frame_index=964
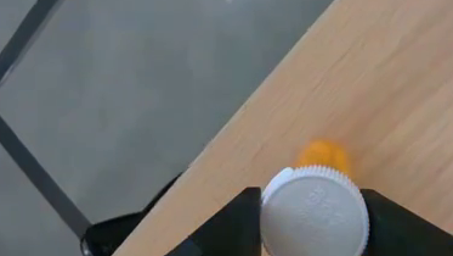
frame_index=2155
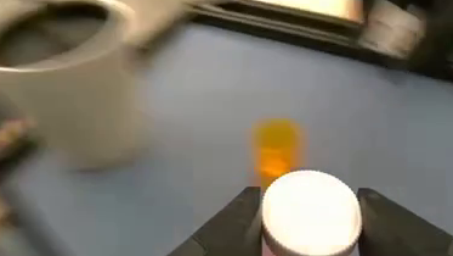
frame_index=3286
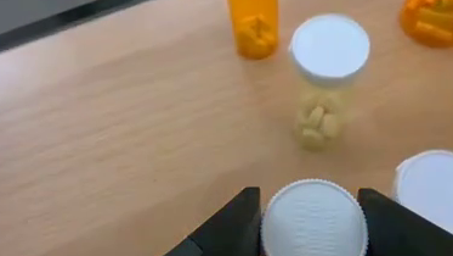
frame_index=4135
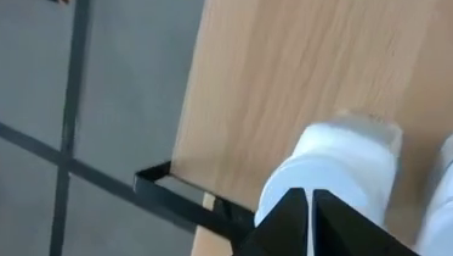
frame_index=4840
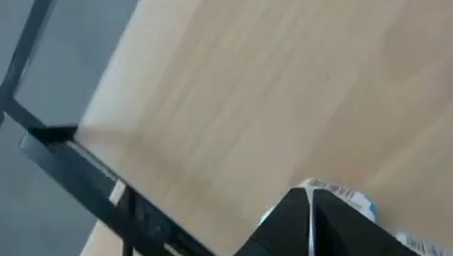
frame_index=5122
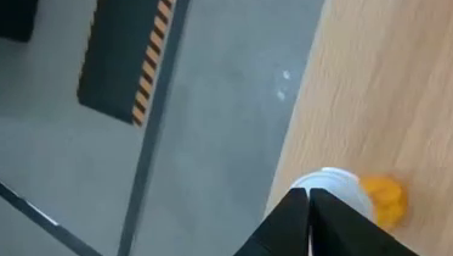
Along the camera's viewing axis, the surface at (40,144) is 2.1 m out.
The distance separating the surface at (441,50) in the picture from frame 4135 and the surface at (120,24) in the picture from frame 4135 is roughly 1.4 m.
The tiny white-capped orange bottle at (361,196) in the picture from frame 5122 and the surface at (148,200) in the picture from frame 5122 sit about 1.6 m from each other.
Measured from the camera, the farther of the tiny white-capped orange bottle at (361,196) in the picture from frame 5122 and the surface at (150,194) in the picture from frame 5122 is the surface at (150,194) in the picture from frame 5122.
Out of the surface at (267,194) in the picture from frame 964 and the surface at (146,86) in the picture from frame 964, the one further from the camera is the surface at (146,86) in the picture from frame 964.
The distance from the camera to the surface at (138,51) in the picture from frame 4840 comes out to 0.2 m.
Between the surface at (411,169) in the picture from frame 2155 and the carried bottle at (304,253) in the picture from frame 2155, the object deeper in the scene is the surface at (411,169) in the picture from frame 2155.
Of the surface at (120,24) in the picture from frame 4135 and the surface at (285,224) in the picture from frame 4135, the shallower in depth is the surface at (285,224) in the picture from frame 4135.
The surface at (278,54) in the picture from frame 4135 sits 0.2 m from the camera.
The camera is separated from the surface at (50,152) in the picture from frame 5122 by 2.0 m.
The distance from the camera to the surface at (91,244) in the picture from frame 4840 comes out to 0.4 m.
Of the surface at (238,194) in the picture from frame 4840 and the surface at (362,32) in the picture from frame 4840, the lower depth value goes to the surface at (362,32) in the picture from frame 4840.
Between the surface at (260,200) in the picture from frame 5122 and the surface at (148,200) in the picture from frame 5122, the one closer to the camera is the surface at (260,200) in the picture from frame 5122.
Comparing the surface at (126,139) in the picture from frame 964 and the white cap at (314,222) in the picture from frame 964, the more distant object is the surface at (126,139) in the picture from frame 964.
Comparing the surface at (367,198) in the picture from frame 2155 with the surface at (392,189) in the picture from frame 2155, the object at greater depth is the surface at (392,189) in the picture from frame 2155.
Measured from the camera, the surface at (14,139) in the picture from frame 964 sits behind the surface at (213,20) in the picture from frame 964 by 0.3 m.
